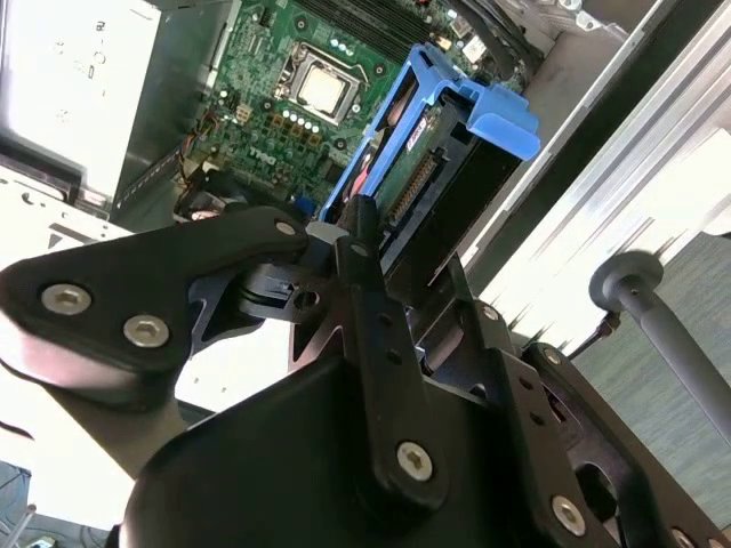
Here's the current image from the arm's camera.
<question>the depth at the spot at column 532, row 136 in mm? Answer in a sentence.</question>
<answer>The estimated depth of the spot at column 532, row 136 from the camera is 114 mm.</answer>
<question>Can you tell how far the spot at column 386, row 377 is from the camera in mm? Answer in a sentence.</question>
<answer>Looking through the camera, the spot at column 386, row 377 is about 79 mm away.</answer>
<question>Length of the straight line joining the disk at column 428, row 150 and the spot at column 619, row 74 in mm? Answer in a sentence.</question>
<answer>The Euclidean distance from the disk at column 428, row 150 to the spot at column 619, row 74 measures 187 mm.</answer>
<question>The disk at column 428, row 150 vs the spot at column 631, row 351: is the first one nearer the camera?</question>
<answer>Yep.</answer>
<question>Less than 200 mm between the lens and the spot at column 619, row 74?</question>
<answer>Nope.</answer>
<question>Tell me the distance from the viewpoint to the spot at column 35, row 95. Report lengths in mm. Answer in a sentence.</question>
<answer>The spot at column 35, row 95 sits 272 mm from the camera.</answer>
<question>How far is the spot at column 43, row 159 from the spot at column 386, row 377 in mm? Answer in a sentence.</question>
<answer>Between the spot at column 43, row 159 and the spot at column 386, row 377, the distance is 318 mm.</answer>
<question>Let me know the depth of the spot at column 43, row 159. Report lengths in mm. Answer in a sentence.</question>
<answer>From the viewpoint of this photo, the spot at column 43, row 159 is 294 mm away.</answer>
